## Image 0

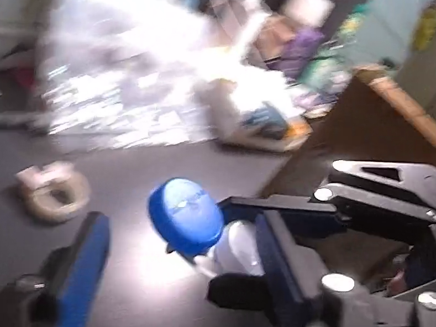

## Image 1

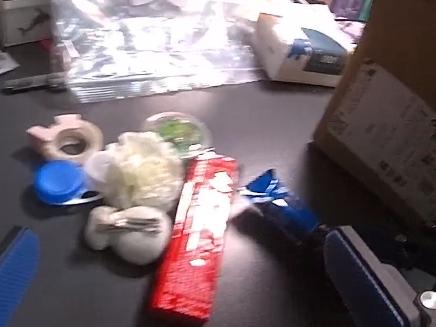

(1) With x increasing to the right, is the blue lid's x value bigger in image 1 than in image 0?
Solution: No.
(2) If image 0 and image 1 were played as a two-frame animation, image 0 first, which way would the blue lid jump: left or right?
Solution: Left.
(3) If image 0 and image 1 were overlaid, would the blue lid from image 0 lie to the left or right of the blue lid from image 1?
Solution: Right.
